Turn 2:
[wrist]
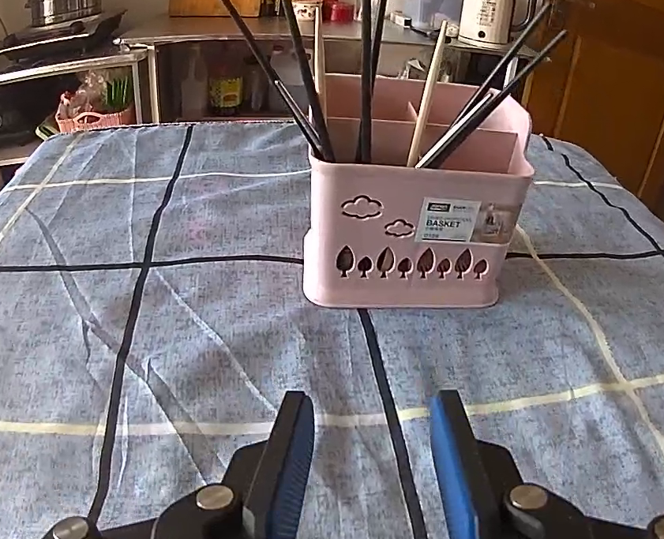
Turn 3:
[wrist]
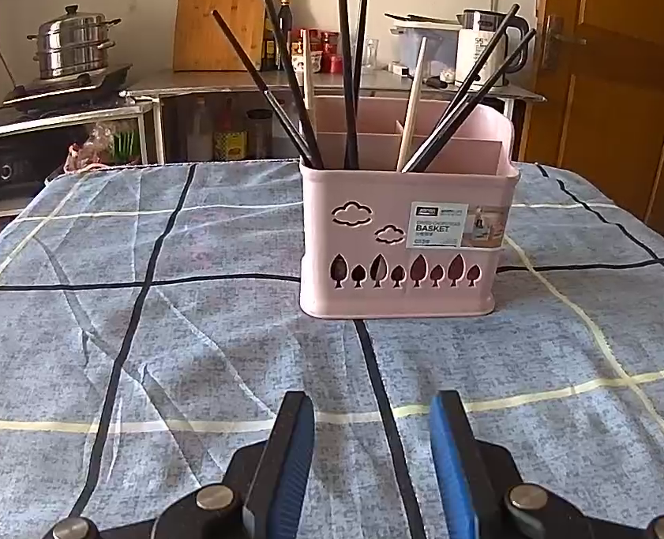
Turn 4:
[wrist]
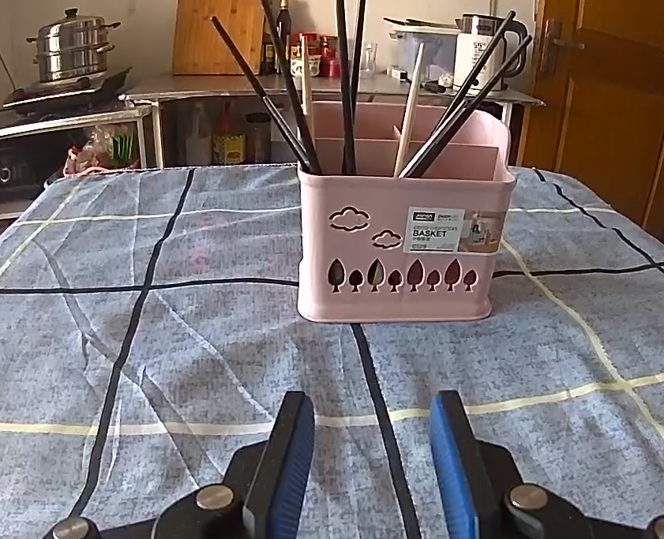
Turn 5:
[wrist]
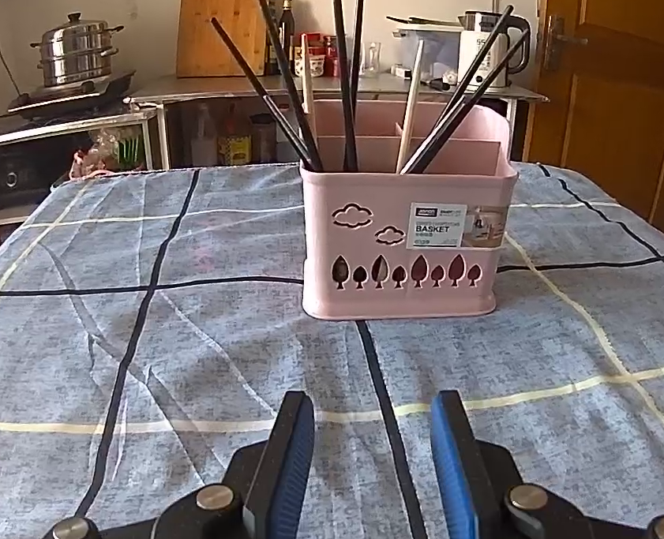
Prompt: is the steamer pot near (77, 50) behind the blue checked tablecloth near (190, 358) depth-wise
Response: yes

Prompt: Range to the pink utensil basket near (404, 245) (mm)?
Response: about 332mm

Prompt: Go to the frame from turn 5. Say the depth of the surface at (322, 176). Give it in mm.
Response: about 305mm

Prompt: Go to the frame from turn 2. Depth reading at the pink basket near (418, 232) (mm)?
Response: about 318mm

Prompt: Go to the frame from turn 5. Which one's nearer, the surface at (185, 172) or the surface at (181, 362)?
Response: the surface at (181, 362)

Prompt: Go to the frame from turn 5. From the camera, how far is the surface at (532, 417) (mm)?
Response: about 259mm

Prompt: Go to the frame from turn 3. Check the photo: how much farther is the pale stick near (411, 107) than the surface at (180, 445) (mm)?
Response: about 88mm

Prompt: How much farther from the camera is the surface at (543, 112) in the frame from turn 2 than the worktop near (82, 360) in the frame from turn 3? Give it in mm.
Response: 1157mm

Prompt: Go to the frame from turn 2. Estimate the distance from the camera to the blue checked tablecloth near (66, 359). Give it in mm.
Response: about 284mm

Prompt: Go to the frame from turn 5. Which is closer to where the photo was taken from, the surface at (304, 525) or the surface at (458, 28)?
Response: the surface at (304, 525)

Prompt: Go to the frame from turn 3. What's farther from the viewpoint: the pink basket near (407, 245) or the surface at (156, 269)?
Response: the surface at (156, 269)

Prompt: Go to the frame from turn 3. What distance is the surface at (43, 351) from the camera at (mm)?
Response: about 300mm

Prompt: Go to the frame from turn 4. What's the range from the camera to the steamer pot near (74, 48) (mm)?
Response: about 1199mm

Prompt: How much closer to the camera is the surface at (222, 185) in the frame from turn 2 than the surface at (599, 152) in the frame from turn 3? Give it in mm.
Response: 1039mm

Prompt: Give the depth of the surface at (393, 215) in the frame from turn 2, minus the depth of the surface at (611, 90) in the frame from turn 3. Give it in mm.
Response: -1088mm

